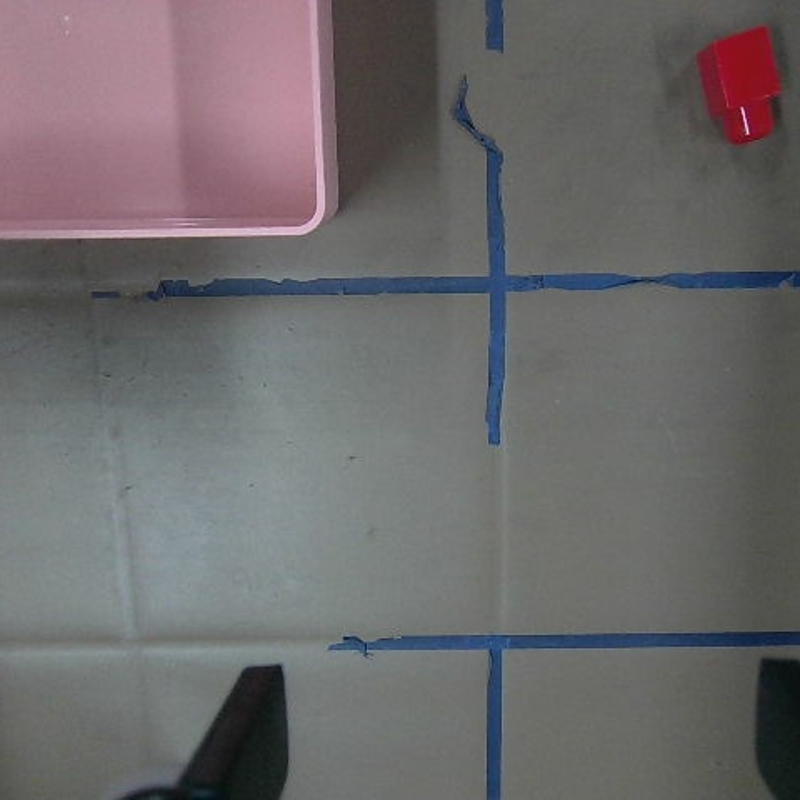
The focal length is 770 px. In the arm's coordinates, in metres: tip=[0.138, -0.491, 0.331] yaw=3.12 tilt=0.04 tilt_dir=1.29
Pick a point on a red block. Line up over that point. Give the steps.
Red block: pixel (740, 74)
Spot straight below the gripper: (486, 421)
Offset right in the picture ~ 0.142 m
Offset up in the picture ~ 0.198 m
Picture right, in the arm's axes = (cos(yaw), sin(yaw)) = (cos(3.12), sin(3.12)) = (-1.000, 0.022)
Picture up, in the arm's axes = (-sin(yaw), cos(yaw)) = (-0.022, -1.000)
Move = offset right * picture right + offset up * picture up = 0.142 * (-1.000, 0.022) + 0.198 * (-0.022, -1.000) = (-0.146, -0.195) m
Target = tip + move = (0.138, -0.491) + (-0.146, -0.195) = (-0.008, -0.686) m
Distance to move = sqrt((-0.146)**2 + (-0.195)**2) = 0.244 m
Lined up to begin with (within 0.02 m)? 0.244 >= 0.02, so no
